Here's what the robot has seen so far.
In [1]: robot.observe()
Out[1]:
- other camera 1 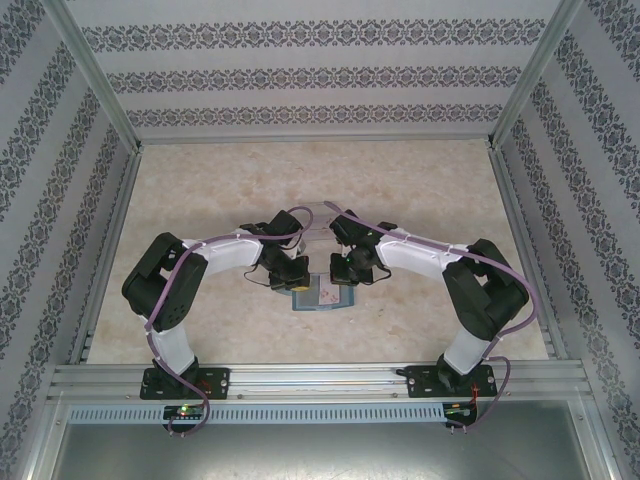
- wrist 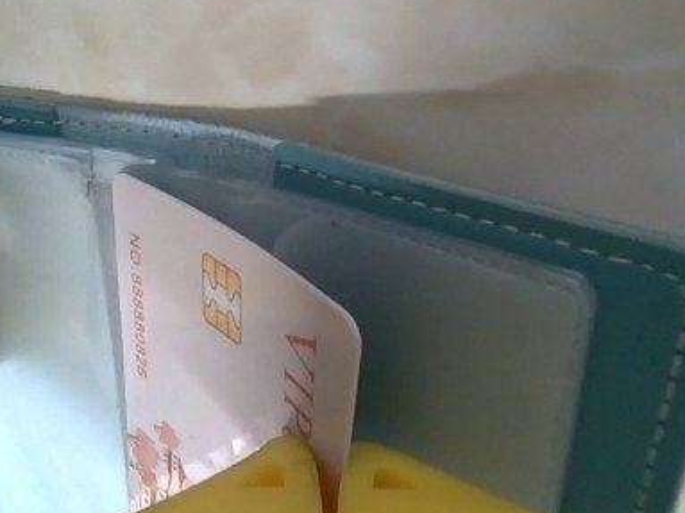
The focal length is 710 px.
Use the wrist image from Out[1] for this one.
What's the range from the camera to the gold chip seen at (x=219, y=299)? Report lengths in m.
0.102
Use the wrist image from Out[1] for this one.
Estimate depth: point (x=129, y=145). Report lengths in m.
0.110
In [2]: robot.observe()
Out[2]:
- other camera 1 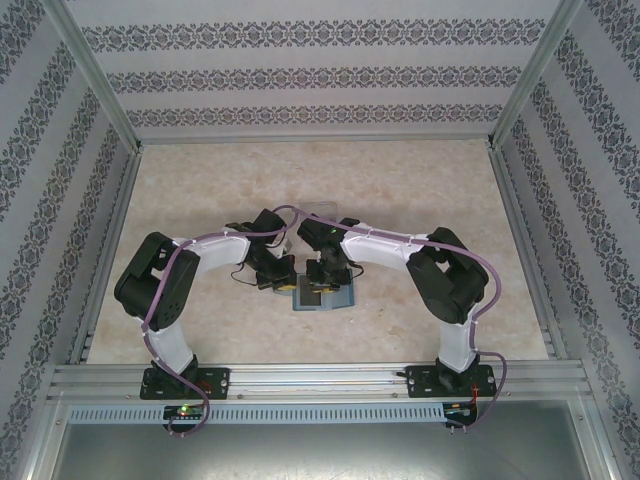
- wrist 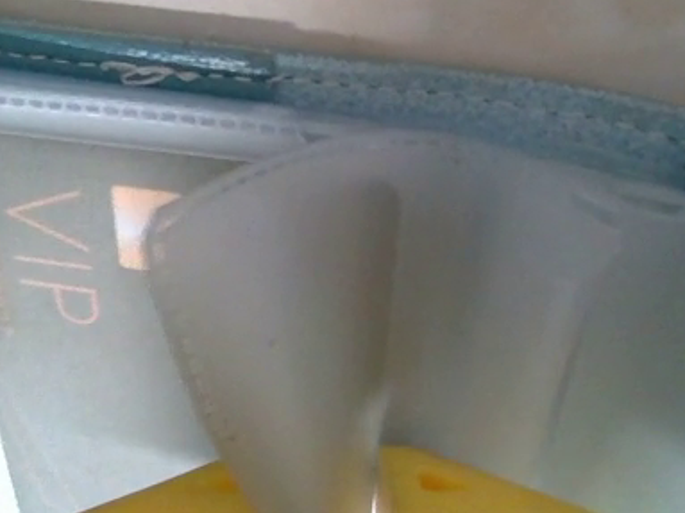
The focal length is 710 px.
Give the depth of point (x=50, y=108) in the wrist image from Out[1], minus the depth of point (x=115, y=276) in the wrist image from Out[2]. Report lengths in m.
0.025
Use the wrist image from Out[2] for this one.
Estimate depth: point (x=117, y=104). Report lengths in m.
0.077
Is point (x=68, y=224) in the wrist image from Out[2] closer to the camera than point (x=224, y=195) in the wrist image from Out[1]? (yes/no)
Yes
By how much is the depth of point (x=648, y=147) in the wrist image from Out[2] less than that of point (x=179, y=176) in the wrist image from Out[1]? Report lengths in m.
0.038
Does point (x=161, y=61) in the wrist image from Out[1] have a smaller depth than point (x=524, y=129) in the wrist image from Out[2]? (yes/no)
No
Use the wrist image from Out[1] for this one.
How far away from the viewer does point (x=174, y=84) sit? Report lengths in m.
0.106
